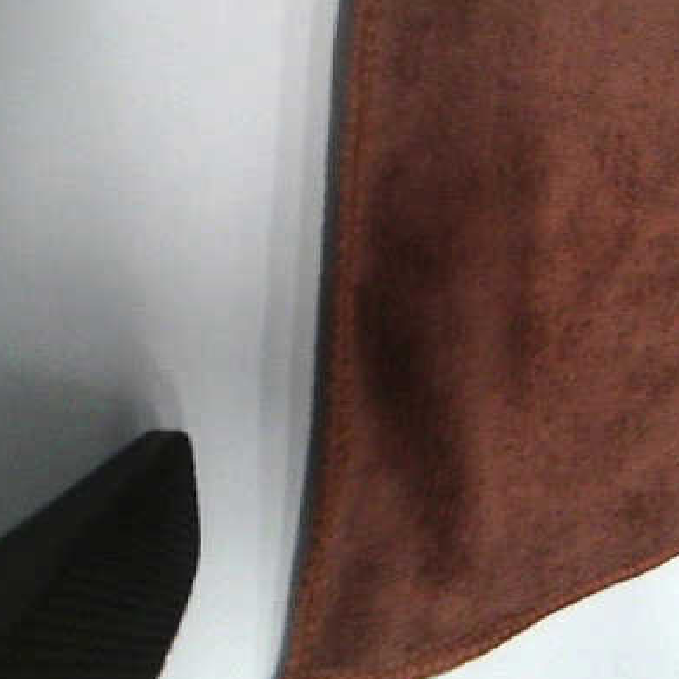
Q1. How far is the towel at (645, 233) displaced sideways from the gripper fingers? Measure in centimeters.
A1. 4.5 right

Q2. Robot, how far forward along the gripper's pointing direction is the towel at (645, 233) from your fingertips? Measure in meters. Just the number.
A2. 0.077

